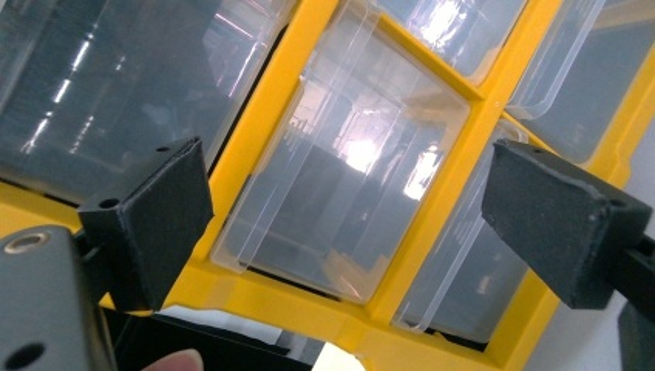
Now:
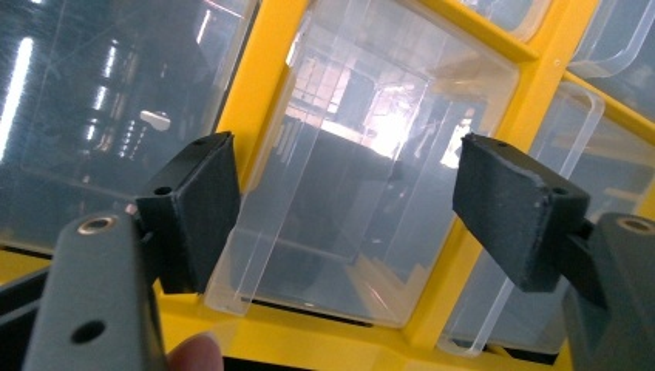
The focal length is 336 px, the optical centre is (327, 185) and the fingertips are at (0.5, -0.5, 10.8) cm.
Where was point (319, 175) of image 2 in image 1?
[300, 181]
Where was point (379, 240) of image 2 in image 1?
[348, 240]
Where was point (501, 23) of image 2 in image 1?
[460, 70]
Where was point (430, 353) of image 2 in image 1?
[386, 326]
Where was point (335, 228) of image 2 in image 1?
[312, 227]
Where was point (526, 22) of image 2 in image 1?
[478, 71]
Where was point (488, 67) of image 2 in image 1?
[449, 101]
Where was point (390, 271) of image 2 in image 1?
[356, 263]
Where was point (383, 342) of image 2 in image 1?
[349, 312]
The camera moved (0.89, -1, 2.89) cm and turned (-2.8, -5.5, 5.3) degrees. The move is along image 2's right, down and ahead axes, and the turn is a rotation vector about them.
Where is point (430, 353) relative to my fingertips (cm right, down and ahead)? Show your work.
Match in image 1: (386, 326)
Lens distortion: small
Corrected for the turn = (386, 326) rotated by (2.8, 5.5, -5.3) degrees = (431, 303)
Shift in y = 303 − 353 = -50 px
Pixels from centre = 303 − 185 = 118 px
Depth = (focal length × move down − pixels from centre × move ahead) / shift = (336 × (-1) − 118 × 2.89) / (-50) = (-336 − 341.02) / (-50) = -677.02 / (-50) = 13.5 cm
Right of the camera = (x − centre x) × depth / focal length = (430 − 327) × 13.5 / 336 = 4.1 cm
Down from the camera = (y − centre y) × depth / focal length = (353 − 185) × 13.5 / 336 = 6.8 cm
From the fingertips = (right, down, depth) − fingertips = (4.1, 6.8, 13.5) − (0.5, -0.5, 10.8) = (3.6, 7.3, 2.7) cm
Would closing now pinch that exact spot? no
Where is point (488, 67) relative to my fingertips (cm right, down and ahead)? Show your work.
Match in image 1: (449, 101)
Lens distortion: small, but the point shifts too little to triangulate reliably
Estimated depth ≈ 12.2 cm
Right of the camera = (x − centre x) × depth / focal length = (488 − 327) × 12.2 / 336 = 5.8 cm
Down from the camera = (y − centre y) × depth / focal length = (67 − 185) × 12.2 / 336 = -4.3 cm
From the fingertips = (right, down, depth) − fingertips = (5.8, -4.3, 12.2) − (0.5, -0.5, 10.8) = (5.3, -3.8, 1.4) cm
Would closing now pinch that exact spot? no
